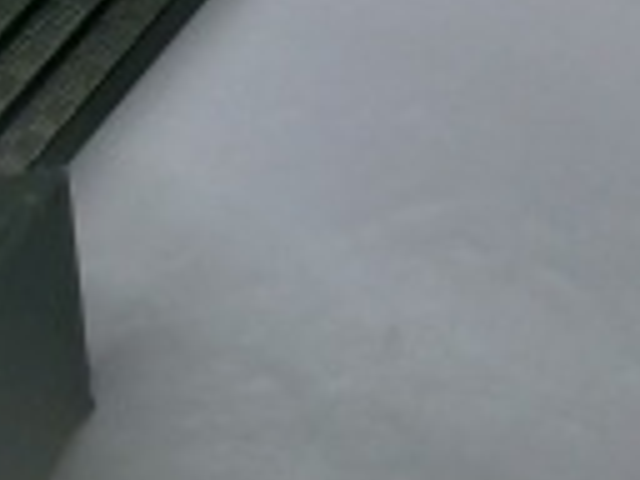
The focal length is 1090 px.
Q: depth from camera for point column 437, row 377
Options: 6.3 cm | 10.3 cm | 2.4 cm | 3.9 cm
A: 10.3 cm
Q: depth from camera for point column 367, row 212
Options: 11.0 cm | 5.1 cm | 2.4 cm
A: 11.0 cm
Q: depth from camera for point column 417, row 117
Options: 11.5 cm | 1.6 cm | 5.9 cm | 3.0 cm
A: 11.5 cm
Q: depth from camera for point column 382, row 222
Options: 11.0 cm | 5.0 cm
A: 11.0 cm
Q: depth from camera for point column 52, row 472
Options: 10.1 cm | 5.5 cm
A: 10.1 cm
